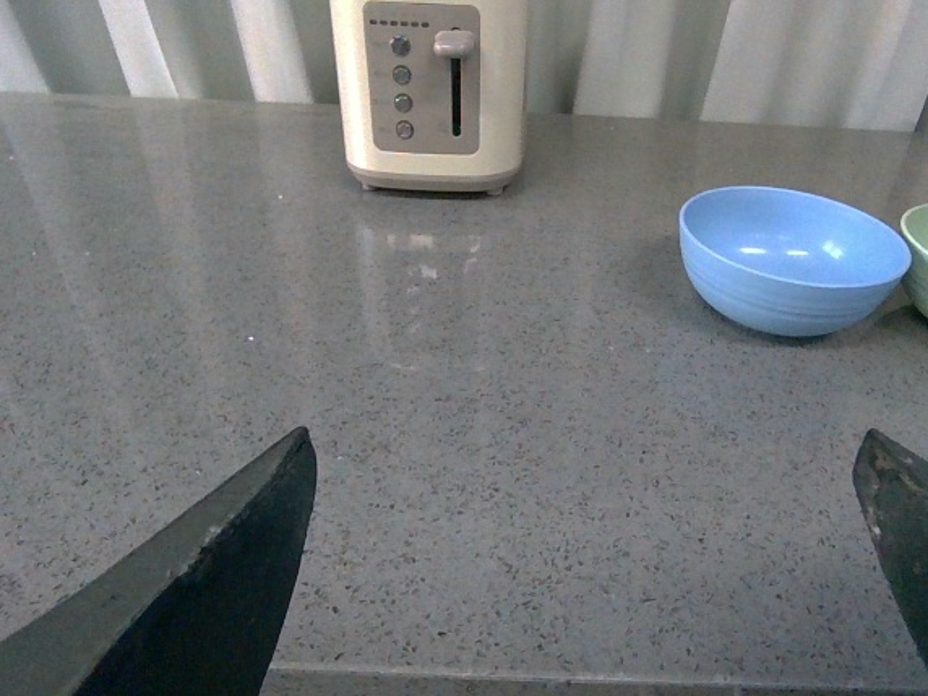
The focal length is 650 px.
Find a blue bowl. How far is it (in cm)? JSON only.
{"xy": [787, 262], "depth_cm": 44.2}
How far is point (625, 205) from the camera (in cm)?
55.6
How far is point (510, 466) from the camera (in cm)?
29.8
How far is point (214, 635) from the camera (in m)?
0.07
